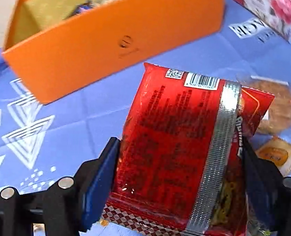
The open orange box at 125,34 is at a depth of 27.0 cm.
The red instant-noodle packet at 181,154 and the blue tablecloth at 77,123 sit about 21.7 cm from each other.
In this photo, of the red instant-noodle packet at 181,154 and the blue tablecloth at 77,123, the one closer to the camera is the red instant-noodle packet.
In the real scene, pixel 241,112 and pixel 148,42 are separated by 21.9 cm, point to point.
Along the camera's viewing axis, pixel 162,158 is 10.6 cm out.
